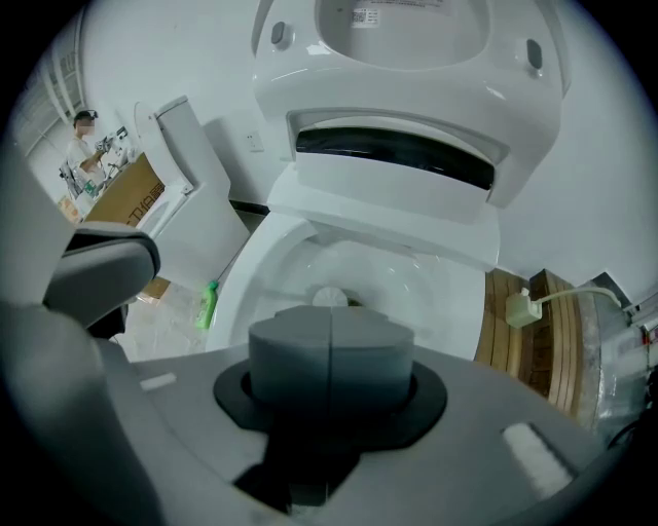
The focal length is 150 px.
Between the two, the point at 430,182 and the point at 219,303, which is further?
the point at 219,303

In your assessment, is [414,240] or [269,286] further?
[269,286]

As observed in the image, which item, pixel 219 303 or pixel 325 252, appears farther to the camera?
pixel 325 252

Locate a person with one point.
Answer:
[82,143]

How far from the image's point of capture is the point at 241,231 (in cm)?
77.0

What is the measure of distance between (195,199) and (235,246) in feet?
1.119

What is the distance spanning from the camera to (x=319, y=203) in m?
0.246

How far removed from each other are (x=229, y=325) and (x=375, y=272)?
0.308m

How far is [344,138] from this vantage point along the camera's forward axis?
0.187 metres

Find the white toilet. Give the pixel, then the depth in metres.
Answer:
(350, 257), 0.369 metres

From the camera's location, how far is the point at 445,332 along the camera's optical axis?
173mm

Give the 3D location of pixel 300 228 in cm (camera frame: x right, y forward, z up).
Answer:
(-5.7, 27.6, 5.8)

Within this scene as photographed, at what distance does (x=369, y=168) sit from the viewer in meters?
0.191

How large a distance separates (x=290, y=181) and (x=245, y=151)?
49.4 cm

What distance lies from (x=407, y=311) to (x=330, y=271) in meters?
0.200

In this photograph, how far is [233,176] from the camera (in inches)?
26.87

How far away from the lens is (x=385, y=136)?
0.169 metres

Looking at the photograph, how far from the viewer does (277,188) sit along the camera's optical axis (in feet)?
0.901

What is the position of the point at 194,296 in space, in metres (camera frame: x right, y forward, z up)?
(-0.747, 0.670, -0.197)
